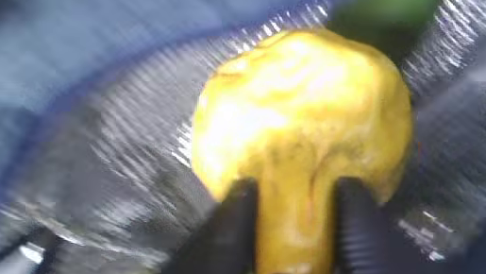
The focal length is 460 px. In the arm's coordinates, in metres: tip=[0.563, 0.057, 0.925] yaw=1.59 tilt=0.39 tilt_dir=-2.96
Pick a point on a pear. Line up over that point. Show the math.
Pear: at (302, 128)
Where the gripper would land: (294, 206)
Offset right in the picture: about 0.002 m
Offset up in the picture: about 0.021 m
Picture right, in the arm's axes = (cos(yaw), sin(yaw)) = (cos(1.59), sin(1.59)) = (-0.019, 1.000)
Picture up, in the arm's axes = (-sin(yaw), cos(yaw)) = (-1.000, -0.019)
Move = offset right * picture right + offset up * picture up = 0.002 * (-0.019, 1.000) + 0.021 * (-1.000, -0.019) = (-0.021, 0.002) m
Target = tip + move = (0.563, 0.057) + (-0.021, 0.002) = (0.542, 0.059) m
Length of the move = sqrt((-0.021)^2 + 0.002^2) = 0.021 m
Lined up to begin with (within 0.02 m)? 0.021 >= 0.02, so no
